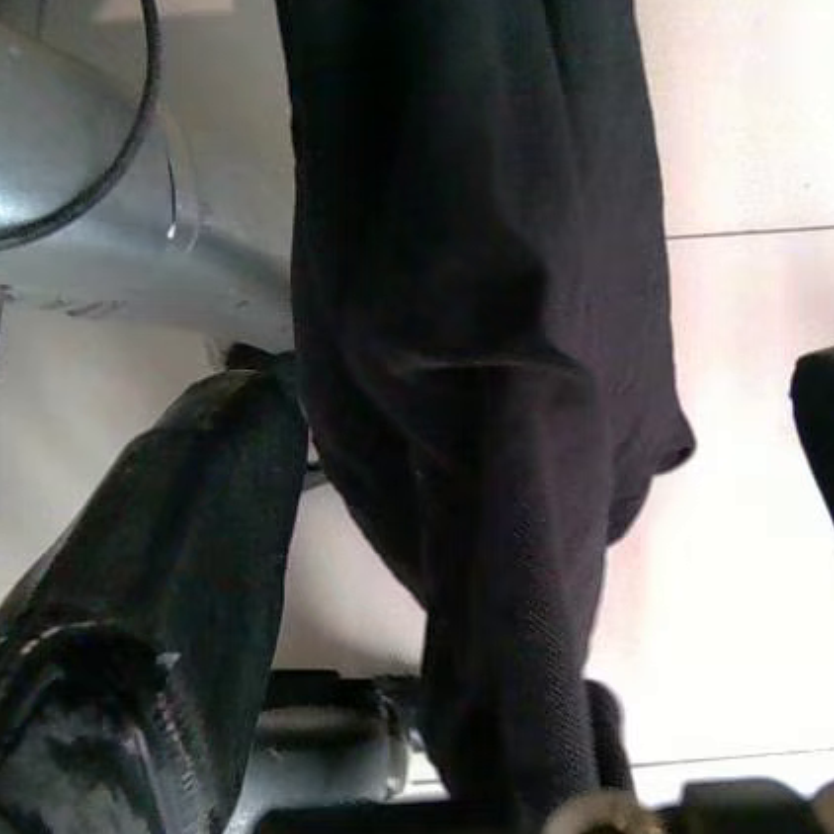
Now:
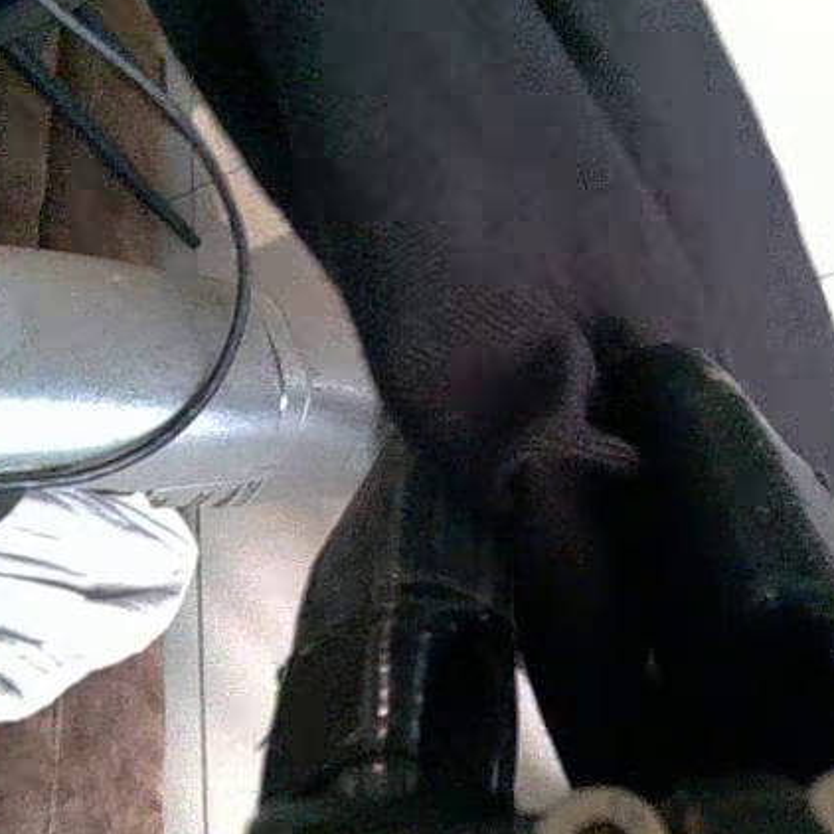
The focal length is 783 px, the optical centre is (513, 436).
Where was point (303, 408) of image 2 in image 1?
[189, 242]
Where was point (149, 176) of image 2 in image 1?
out of view
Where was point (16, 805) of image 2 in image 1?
out of view
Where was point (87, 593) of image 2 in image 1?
out of view
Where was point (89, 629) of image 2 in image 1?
out of view
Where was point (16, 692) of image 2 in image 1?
out of view
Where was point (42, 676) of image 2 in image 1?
out of view
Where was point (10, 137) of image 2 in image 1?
out of view
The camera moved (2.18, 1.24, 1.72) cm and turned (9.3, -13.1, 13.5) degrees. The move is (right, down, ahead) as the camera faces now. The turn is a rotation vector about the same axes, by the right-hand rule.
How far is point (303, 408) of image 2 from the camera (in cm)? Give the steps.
Same point in image 1: (189, 242)
Lens distortion: small
Without the rotation = (189, 242) rotated by (-9.3, 13.1, -13.5) degrees = (368, 434)
Shift in x = 368 − 303 = 65 px
Pixels from centre = 368 − 513 = -145 px
Depth = (focal length × move right − pixels from centre × move ahead) / shift = (783 × 2.18 − (-145) × 1.72) / 65 = (1706.94 − (-249.4)) / 65 = 1956.34 / 65 = 30.1 cm
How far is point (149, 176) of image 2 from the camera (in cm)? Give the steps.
Same point in image 1: out of view, so can't triangulate
Depth ≈ 111.6 cm
